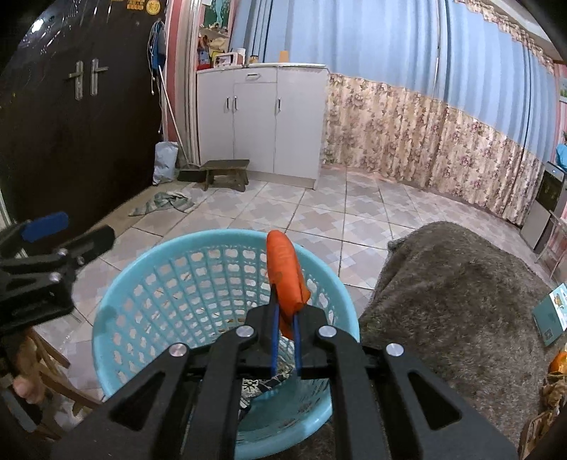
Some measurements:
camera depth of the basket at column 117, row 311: 170 millimeters.
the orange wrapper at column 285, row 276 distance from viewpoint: 102 millimeters.
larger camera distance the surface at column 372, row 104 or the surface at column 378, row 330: The surface at column 372, row 104.
